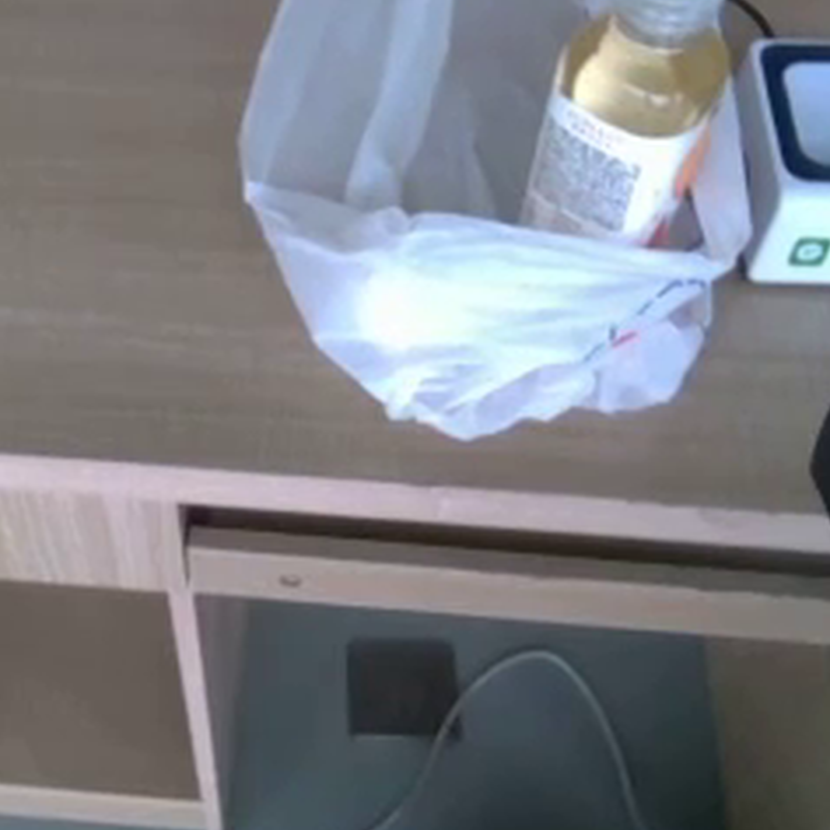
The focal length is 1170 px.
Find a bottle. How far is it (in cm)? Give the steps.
Pixel: (639, 78)
Endpoints: (557, 68), (714, 107)
Apparent size = √((714 - 557)² + (107 - 68)²) = 162 px
Physical size ≈ 6.2 cm
Depth = focal length × physical size / apparent size = 1170 × 6.2 / 162 = 44.8 cm
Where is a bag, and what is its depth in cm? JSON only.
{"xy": [499, 323], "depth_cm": 47.1}
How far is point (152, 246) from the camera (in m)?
0.583
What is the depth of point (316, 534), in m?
0.601
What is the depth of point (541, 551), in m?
0.598
